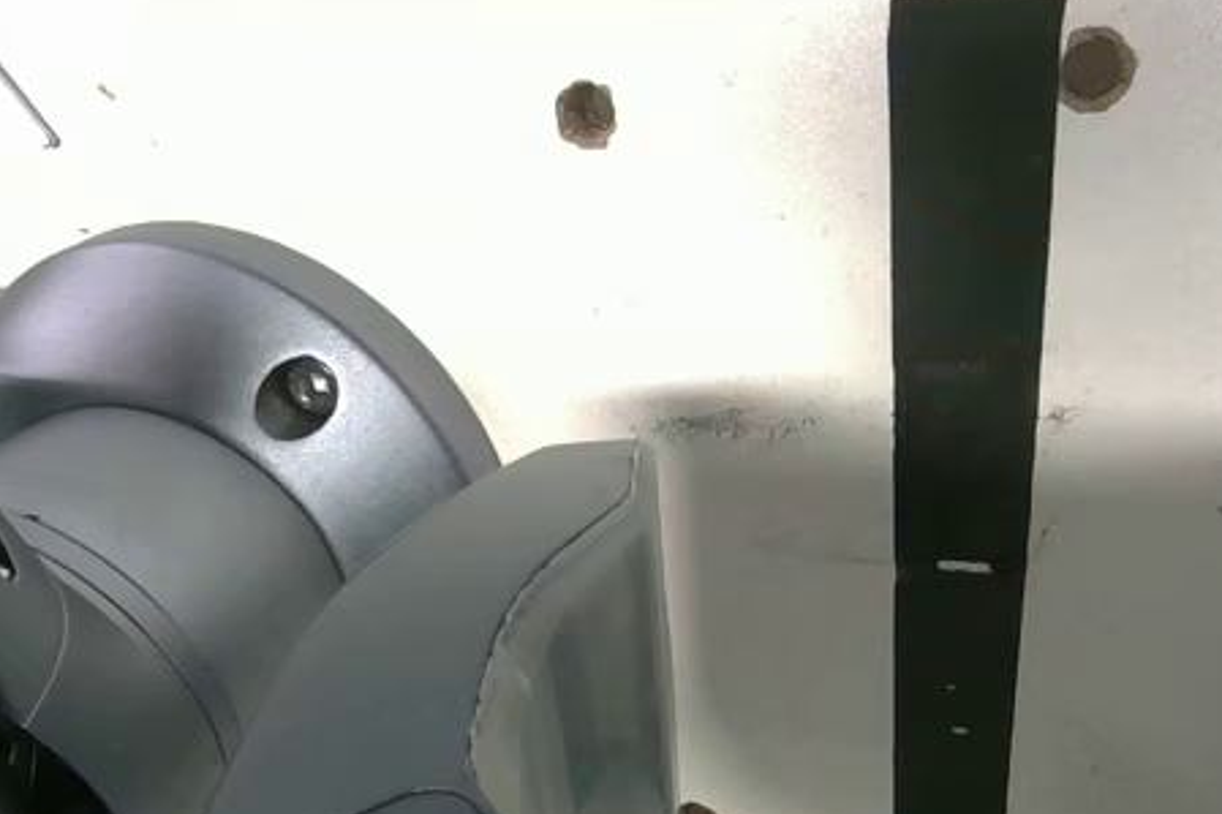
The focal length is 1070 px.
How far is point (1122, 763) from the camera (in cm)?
17.9
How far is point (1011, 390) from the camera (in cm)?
14.9
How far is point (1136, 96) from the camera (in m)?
0.12
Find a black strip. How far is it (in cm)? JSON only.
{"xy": [972, 55], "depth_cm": 12.8}
